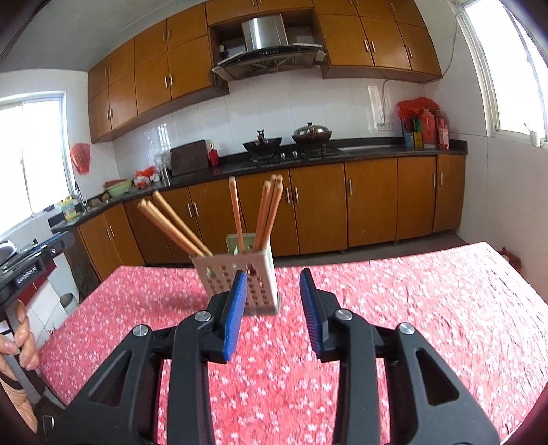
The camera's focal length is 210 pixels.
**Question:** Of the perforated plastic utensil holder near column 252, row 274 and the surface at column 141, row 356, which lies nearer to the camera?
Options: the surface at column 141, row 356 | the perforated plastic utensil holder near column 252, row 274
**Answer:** the surface at column 141, row 356

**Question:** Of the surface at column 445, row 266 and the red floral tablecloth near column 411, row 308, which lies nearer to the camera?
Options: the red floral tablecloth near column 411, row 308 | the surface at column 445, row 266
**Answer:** the red floral tablecloth near column 411, row 308

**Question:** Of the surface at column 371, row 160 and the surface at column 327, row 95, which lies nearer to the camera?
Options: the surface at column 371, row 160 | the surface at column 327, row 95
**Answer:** the surface at column 371, row 160

